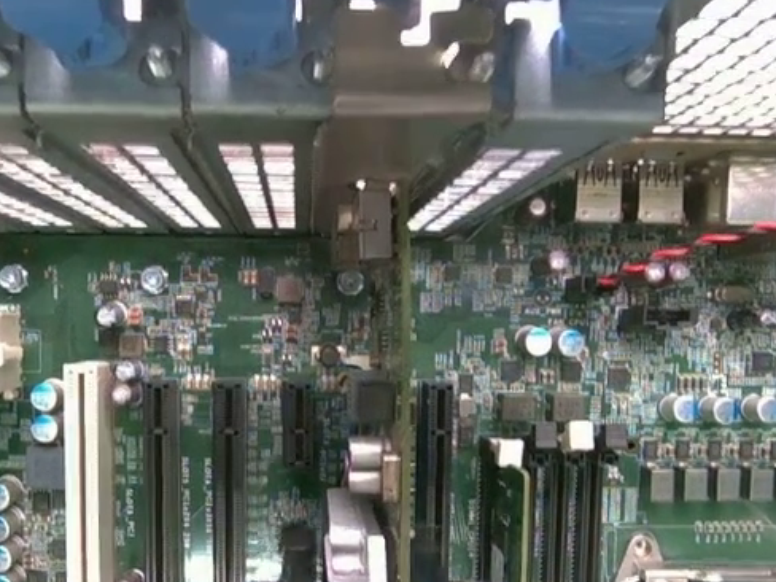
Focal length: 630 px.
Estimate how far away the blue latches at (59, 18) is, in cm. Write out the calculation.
Real span ~ 1.3 cm
Opposite edges: (3, 18), (123, 18)
Span in the image = 123 - 3 = 120 px
Depth = focal length * real span / span in the image = 630 * 1.3 / 120 = 6.8 cm
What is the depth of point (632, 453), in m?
0.194
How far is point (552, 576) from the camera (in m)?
0.192
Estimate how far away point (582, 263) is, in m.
0.191
